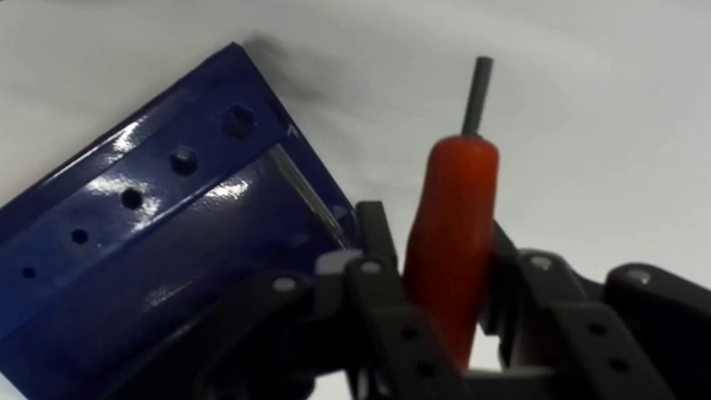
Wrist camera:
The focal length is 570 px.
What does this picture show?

It shows a black gripper grasping a red-orange handled tool with a thin metal tip, next to a shiny blue holder-like object on a whitish surface.

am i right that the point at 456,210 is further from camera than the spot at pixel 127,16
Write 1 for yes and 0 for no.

0

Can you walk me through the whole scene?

A dark gripper reaches in from the bottom of the view, holding something with a red-orange handle and a thin grey shaft pointing up. To the left is a shiny dark blue object with a row of holes that vary in size. Both are seen against a plain, pale surface.

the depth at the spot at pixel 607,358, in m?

0.089

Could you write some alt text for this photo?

A black robotic gripper holds a red-handled tool beside a glossy blue object with a row of holes.

